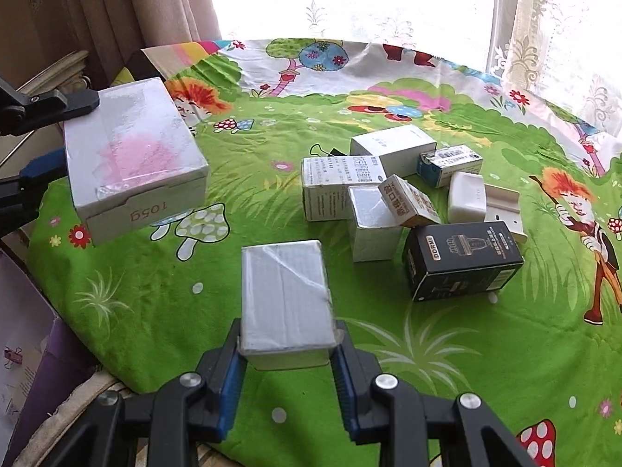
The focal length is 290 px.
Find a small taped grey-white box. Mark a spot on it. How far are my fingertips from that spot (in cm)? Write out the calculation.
Where the fingertips would meet: at (292, 330), depth ~ 12.9 cm
Small taped grey-white box: at (283, 298), depth ~ 10.4 cm
Ahead = object depth - fingertip depth = 10.4 - 12.9 = -2.5 cm
Right of the fingertips ~ -0.3 cm
Down from the fingertips ~ -1.9 cm
Distance = sqrt(ahead**2 + right**2 + down**2) = sqrt((-2.5)**2 + (-0.3)**2 + (-1.9)**2) = 3.2 cm
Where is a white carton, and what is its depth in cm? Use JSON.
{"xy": [330, 188], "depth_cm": 21.5}
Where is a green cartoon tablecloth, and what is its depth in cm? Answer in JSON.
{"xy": [448, 358], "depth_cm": 16.0}
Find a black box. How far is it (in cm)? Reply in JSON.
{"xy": [462, 260], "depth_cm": 15.8}
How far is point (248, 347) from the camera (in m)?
0.10
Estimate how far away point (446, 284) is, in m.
0.17
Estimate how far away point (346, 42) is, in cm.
45.5
